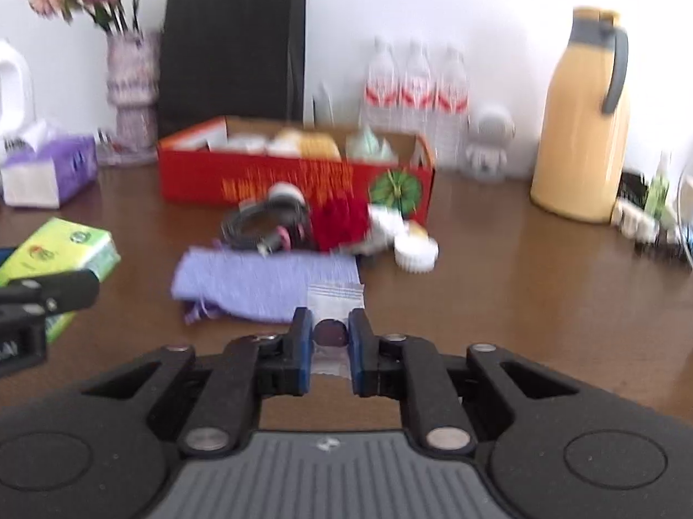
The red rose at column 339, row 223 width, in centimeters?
5.1 centimeters.

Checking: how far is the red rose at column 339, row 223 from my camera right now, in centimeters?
35.8 centimeters.

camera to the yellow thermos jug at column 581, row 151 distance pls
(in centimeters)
49.0 centimeters.

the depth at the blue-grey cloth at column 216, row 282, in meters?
0.290 meters.

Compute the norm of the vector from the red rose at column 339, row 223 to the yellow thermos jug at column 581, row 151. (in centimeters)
38.0 centimeters.

